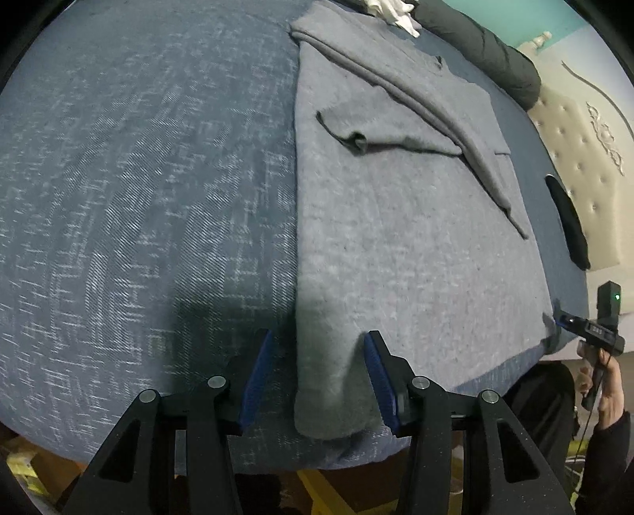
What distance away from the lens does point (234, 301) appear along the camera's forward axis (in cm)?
13.8

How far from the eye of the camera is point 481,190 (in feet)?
0.923

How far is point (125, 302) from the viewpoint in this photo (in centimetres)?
11.2

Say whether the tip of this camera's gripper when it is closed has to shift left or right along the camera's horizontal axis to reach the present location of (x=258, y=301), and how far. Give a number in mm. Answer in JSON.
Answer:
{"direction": "left", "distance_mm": 35}

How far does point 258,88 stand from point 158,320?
0.704ft

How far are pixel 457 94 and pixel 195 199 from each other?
0.500m

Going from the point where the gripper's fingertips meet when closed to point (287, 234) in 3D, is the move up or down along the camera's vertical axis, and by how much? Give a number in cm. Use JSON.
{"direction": "up", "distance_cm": 5.9}

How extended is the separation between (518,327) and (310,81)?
40.0cm

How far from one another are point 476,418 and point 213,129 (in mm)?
235

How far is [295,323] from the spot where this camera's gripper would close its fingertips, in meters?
0.023

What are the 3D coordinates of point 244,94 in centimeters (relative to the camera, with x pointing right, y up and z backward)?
(-6.6, 16.0, -17.3)

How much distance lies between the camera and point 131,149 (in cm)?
12.5

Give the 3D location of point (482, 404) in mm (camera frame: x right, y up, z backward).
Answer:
(61, -49, -65)

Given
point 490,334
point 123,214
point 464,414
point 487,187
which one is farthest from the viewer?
point 487,187

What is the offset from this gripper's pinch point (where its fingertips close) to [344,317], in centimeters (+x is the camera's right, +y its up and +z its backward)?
(1.7, 0.5, -2.1)

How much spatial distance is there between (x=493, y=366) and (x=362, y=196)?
243 mm

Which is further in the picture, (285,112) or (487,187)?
(487,187)

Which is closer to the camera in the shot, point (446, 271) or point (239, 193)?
point (239, 193)

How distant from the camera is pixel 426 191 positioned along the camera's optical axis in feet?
0.713

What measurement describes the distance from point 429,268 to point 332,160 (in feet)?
0.400

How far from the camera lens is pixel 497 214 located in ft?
0.940

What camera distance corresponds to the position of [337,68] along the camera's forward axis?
0.219m

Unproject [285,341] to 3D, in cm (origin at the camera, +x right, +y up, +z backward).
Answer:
(-2.0, -4.4, -14.5)

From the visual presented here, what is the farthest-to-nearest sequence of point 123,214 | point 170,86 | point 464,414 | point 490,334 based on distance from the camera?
point 490,334 → point 170,86 → point 123,214 → point 464,414

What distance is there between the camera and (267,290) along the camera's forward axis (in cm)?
14.7

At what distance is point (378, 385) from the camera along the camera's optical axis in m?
0.101

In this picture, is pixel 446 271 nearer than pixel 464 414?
No
